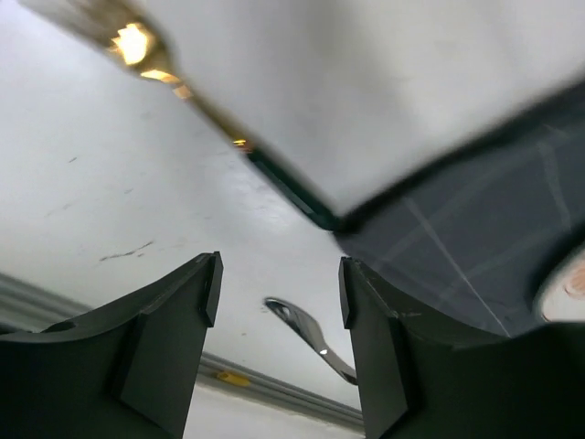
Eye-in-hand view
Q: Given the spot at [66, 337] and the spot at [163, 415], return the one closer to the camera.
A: The spot at [66, 337]
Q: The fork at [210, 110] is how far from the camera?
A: 0.185 m
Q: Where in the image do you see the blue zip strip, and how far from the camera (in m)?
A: Not in view
